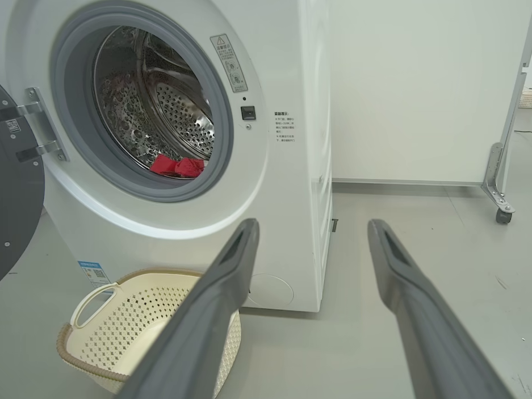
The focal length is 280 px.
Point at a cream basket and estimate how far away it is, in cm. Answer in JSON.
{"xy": [104, 344], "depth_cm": 50.8}
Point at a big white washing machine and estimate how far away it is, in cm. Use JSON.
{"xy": [185, 79], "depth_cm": 69.8}
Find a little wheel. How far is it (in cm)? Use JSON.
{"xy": [503, 218], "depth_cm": 86.2}
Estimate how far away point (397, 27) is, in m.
0.782
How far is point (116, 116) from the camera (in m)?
0.604
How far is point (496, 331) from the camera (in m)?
0.550
